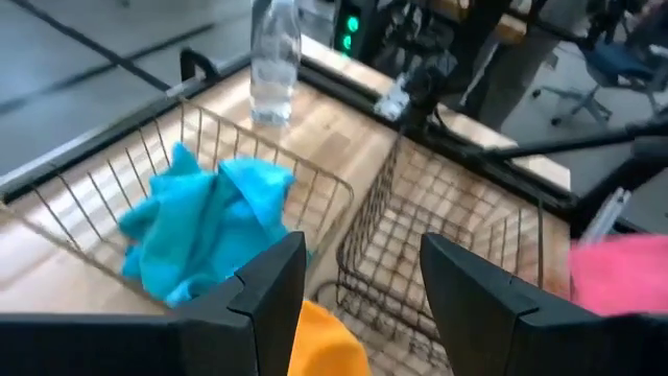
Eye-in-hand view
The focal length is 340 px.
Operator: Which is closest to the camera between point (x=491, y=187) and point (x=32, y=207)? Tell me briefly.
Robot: Point (x=32, y=207) is nearer the lens.
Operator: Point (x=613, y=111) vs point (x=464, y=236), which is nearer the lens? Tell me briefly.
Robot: It looks like point (x=464, y=236) is nearer.
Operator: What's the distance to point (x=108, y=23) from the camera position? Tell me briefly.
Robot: The depth is 92.5 inches.
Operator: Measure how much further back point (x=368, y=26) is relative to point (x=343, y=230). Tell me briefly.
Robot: Depth difference is 59.9 inches.
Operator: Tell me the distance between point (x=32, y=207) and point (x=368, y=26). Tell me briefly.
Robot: Around 78.7 inches.
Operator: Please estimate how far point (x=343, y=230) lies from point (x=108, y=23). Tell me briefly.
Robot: Estimated: 108.0 inches.
